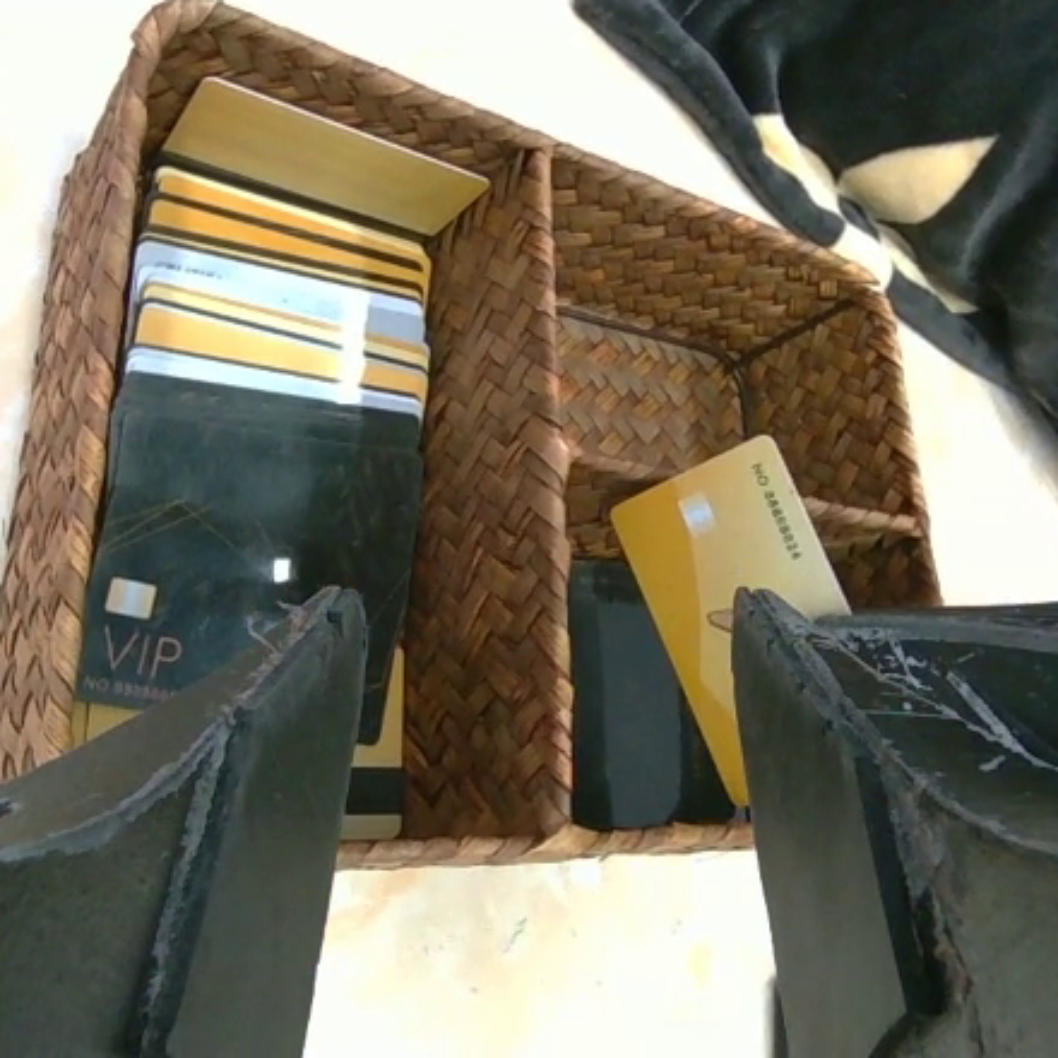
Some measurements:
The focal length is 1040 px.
true length of the gold credit card near (241, 133) (cm): 8
3D distance between the gold credit card near (241, 133) and the wicker tray near (652, 330) (cm): 18
measured depth of the wicker tray (cm): 40
range to the gold credit card near (241, 133) (cm): 27
